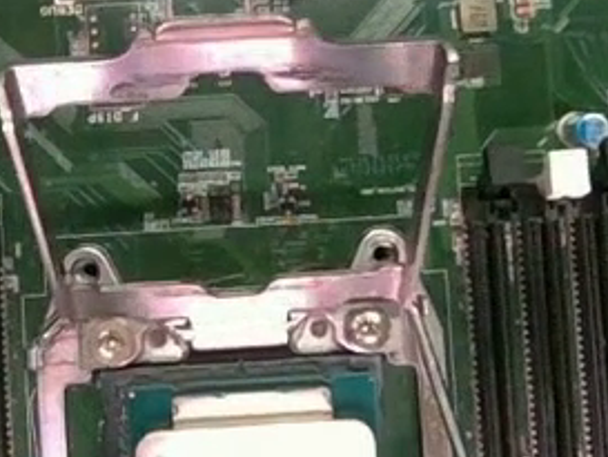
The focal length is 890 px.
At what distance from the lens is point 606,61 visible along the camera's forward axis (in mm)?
174

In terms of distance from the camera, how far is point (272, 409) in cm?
16.2

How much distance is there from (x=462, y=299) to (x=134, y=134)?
6.9cm

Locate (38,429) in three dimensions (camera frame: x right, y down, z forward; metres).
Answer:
(-0.049, 0.037, 0.163)

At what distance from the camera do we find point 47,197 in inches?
6.54

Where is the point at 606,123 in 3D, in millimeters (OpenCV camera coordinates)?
(55, -19, 166)

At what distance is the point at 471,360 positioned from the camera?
170 millimetres

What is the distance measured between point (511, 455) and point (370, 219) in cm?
5.0

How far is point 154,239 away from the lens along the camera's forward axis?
0.166 meters

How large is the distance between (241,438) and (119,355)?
0.086 feet

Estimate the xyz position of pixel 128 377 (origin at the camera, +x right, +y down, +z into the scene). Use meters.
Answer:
(-0.032, 0.027, 0.161)

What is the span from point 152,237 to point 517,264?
2.68 inches

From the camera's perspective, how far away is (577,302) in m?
0.170

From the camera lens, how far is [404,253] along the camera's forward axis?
0.170 m

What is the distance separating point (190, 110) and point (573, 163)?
0.069m

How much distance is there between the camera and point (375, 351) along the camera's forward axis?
165mm

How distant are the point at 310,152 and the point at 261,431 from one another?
0.169 feet

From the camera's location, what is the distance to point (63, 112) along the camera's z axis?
0.164m
